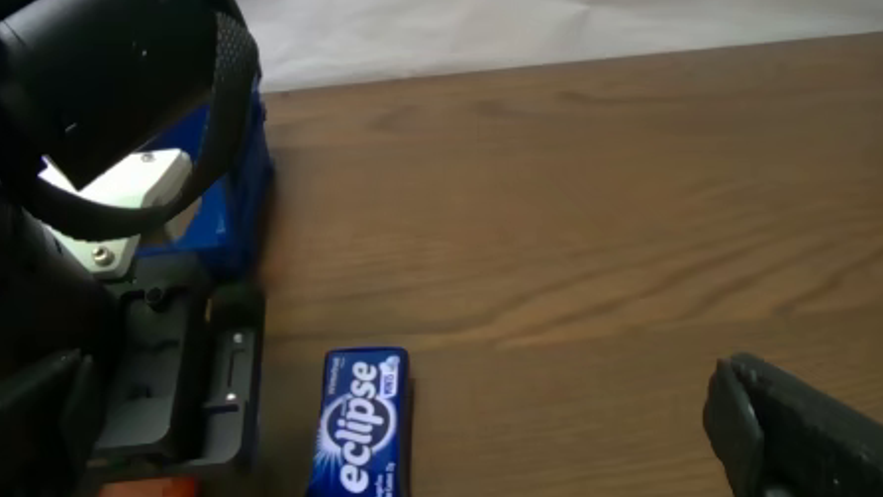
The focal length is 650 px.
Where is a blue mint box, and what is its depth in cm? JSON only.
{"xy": [361, 468], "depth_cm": 24.6}
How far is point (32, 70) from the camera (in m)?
0.133
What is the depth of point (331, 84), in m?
0.623
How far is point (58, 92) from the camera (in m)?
0.136
